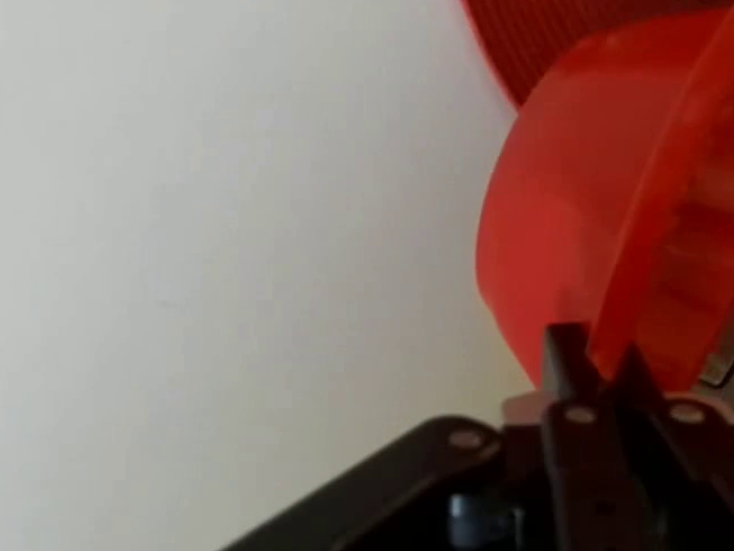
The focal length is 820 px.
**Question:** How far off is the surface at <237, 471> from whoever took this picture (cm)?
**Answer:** 26.0 cm

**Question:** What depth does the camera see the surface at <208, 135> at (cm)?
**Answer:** 22.3 cm

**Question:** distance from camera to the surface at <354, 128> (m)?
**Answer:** 0.250 m

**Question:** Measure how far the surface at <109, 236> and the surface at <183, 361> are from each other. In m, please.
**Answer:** 0.043 m

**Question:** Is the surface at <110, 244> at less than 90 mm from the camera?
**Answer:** no

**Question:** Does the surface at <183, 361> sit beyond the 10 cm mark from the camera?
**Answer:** yes

